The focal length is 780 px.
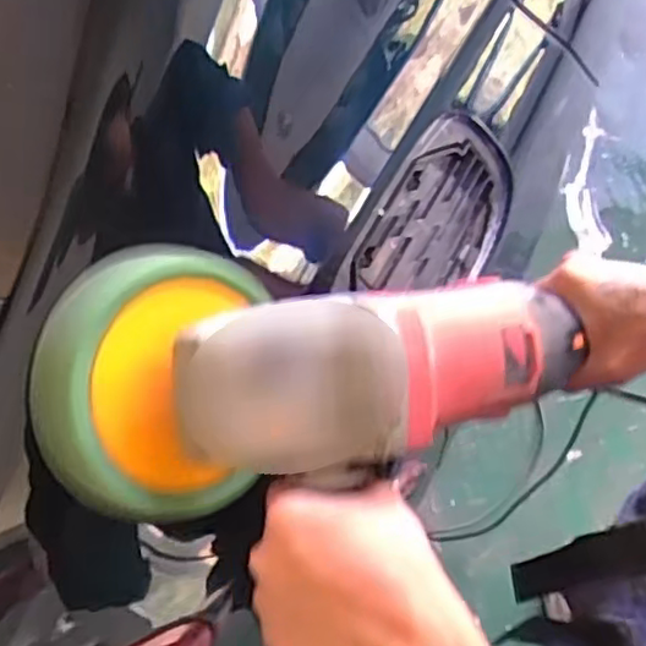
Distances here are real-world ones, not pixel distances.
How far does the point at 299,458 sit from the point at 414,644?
10.1cm

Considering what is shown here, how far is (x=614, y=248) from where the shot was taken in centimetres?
160.7

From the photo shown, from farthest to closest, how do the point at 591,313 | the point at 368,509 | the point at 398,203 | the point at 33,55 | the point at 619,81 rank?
the point at 619,81
the point at 398,203
the point at 591,313
the point at 33,55
the point at 368,509

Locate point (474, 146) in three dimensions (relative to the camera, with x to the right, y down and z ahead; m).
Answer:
(0.133, -0.155, 0.674)

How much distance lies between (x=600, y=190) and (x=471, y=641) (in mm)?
1498

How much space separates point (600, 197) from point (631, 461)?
0.58 m

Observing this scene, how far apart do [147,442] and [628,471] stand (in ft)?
3.98

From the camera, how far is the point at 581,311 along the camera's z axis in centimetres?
49.9

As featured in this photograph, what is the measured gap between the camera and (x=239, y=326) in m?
0.38

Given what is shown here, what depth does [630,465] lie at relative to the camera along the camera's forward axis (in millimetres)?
1437

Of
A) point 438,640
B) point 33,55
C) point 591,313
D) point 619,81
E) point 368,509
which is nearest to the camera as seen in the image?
point 438,640

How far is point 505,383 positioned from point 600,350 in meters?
0.09

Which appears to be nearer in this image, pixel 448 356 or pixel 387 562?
pixel 387 562

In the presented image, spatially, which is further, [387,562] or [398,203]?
[398,203]

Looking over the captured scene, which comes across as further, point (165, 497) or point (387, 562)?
point (165, 497)

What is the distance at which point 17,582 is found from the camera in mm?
707

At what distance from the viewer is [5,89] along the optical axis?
1.449 ft

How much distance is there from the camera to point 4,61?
439mm

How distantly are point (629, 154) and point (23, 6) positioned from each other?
1563 mm

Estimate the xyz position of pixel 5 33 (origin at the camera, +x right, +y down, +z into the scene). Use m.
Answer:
(-0.181, -0.165, 0.437)

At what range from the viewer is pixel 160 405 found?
17.42 inches

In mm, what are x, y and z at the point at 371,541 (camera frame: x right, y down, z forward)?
(23, 105, 380)

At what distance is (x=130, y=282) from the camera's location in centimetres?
43.2
